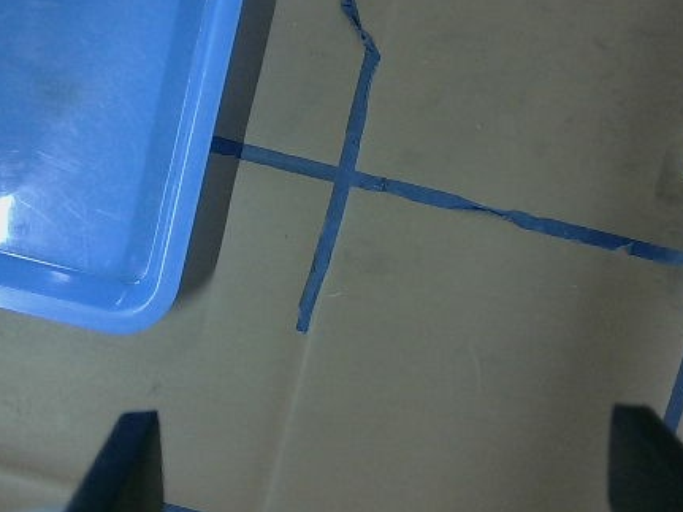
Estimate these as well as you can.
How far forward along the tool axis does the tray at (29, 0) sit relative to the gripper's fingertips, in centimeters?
29.9 cm
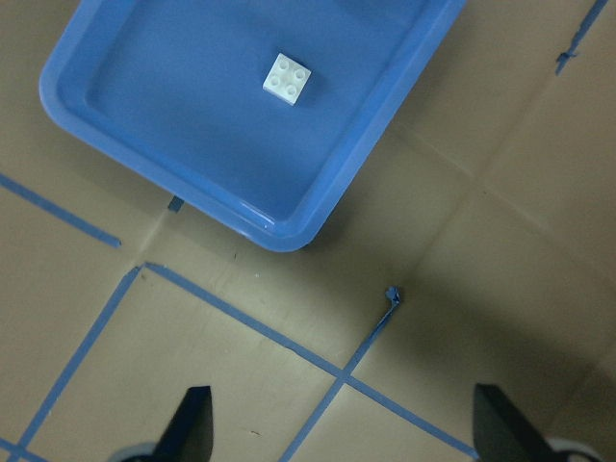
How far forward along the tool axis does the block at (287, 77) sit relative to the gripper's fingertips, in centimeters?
25.5 cm
